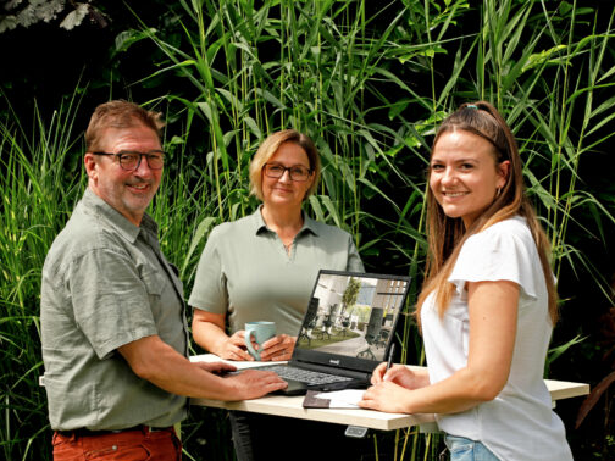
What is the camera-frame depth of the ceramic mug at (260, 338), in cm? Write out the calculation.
Edge pixels: (260, 320), (260, 360)
True size across the view: about 12.5 cm
Apparent size = 360 - 320 = 40 px
Focal length: about 850 px
Depth = focal length * true size / apparent size = 850 * 12.5 / 40 = 265.6 cm
